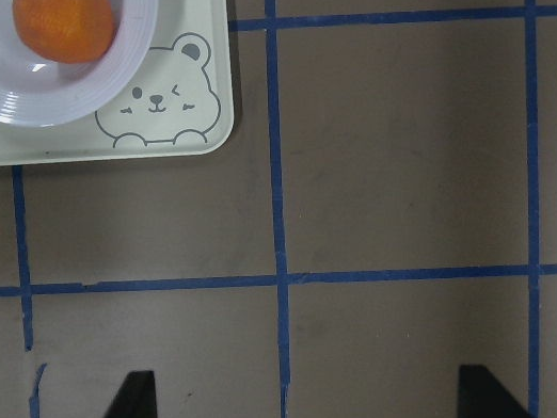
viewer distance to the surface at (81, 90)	17.5in
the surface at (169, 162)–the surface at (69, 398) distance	9.8in
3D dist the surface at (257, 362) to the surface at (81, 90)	11.9in
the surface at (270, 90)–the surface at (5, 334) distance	13.5in
